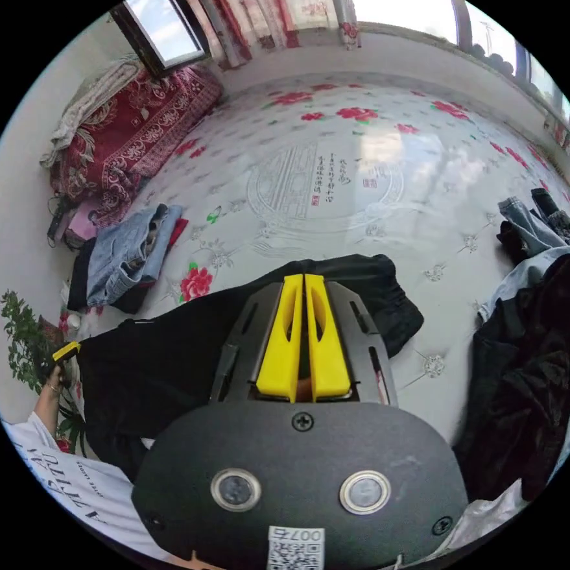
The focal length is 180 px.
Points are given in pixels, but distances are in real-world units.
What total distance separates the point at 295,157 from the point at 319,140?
0.098m

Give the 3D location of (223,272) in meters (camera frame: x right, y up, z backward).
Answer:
(-0.112, 0.023, -0.319)

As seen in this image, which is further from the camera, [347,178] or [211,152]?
[211,152]

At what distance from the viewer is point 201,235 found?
0.368 metres

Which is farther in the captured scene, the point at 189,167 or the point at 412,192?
the point at 189,167

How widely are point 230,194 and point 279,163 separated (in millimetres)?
140

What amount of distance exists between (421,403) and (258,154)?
2.076 feet

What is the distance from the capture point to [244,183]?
1.278 feet

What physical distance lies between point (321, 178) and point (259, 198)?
136 millimetres

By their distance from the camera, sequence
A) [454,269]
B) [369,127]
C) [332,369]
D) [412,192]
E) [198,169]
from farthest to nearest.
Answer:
[198,169] > [369,127] > [412,192] > [454,269] > [332,369]

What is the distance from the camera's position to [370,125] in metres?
0.368

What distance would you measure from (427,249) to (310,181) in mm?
260

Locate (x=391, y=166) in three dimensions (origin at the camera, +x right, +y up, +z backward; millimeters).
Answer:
(226, 255, -301)

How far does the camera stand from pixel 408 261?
0.778 ft

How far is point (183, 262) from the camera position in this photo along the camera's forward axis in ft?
1.176

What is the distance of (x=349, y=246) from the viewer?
27.1 centimetres

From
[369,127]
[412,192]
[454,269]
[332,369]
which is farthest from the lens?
[369,127]

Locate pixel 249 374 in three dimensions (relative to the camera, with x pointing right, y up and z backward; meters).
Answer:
(-0.014, -0.034, -0.064)

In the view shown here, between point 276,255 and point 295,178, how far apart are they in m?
0.190

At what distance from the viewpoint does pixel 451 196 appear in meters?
0.245

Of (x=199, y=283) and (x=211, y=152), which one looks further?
(x=211, y=152)

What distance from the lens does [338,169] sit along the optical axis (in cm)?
33.2

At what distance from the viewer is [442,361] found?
0.178 m
